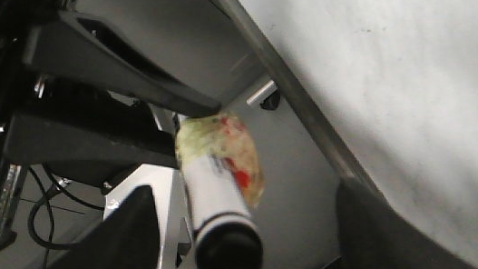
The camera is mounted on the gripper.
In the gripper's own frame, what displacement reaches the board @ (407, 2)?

Right by 6.6 cm, up by 4.1 cm and forward by 8.5 cm.

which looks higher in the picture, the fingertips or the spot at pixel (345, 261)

The fingertips.

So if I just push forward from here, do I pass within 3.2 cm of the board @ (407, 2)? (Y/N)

N.

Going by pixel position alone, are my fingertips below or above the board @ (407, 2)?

Below.

